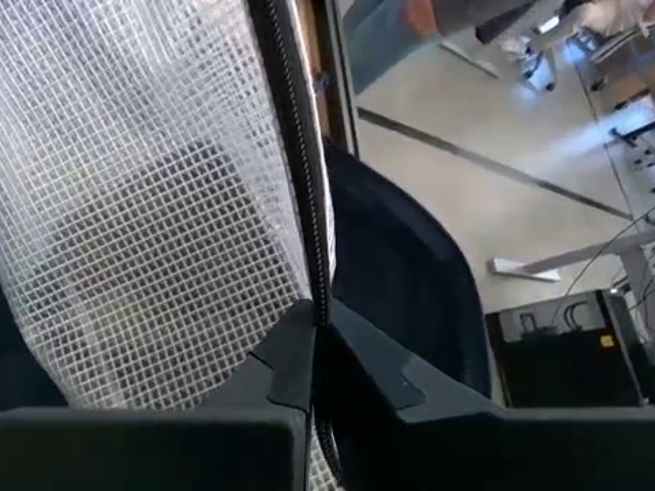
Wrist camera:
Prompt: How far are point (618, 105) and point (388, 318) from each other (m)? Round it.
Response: 5.4 m

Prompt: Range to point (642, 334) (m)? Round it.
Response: 2.1 m

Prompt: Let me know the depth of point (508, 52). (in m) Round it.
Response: 3.8 m

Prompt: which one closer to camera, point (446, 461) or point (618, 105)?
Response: Point (446, 461)

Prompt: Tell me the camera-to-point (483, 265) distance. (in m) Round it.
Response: 2.6 m

